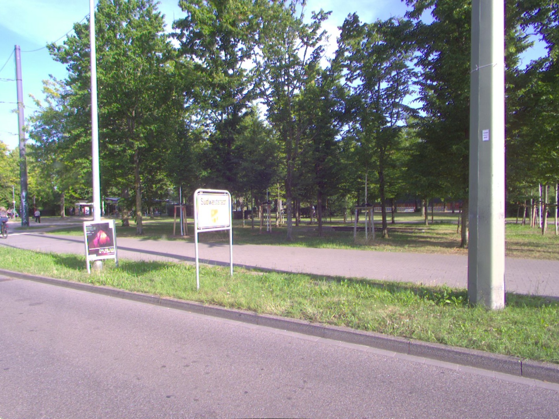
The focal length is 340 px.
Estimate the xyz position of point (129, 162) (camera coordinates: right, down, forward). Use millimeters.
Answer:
(-7932, -2399, 17935)

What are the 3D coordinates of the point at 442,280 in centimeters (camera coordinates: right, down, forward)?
(273, 115, 584)

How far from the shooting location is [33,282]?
306 inches

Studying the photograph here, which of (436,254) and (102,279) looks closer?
(102,279)

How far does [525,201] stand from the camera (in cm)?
877

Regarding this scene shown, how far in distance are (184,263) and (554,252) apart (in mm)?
9936

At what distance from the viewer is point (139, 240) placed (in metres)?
14.1

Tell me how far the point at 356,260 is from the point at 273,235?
7.70 metres

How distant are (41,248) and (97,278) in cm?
760

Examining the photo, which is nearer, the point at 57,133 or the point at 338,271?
the point at 338,271

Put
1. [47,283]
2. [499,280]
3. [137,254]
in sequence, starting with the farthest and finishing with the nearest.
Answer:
[137,254]
[47,283]
[499,280]

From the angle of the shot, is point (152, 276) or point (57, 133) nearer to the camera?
point (152, 276)

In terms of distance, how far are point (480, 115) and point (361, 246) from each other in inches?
259

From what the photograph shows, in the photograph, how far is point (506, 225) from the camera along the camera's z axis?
4.65 m

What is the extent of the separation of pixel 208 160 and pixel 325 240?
5.48 meters

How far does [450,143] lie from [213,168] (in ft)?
28.1

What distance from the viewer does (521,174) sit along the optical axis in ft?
27.8

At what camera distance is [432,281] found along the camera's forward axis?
6220 mm

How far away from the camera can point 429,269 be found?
23.8 ft

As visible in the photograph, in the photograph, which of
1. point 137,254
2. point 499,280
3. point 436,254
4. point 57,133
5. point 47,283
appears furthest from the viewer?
point 57,133

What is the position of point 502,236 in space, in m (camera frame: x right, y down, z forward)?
(2.96, 0.34, 4.64)

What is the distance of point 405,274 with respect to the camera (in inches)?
274

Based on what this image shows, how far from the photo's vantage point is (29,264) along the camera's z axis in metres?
9.29
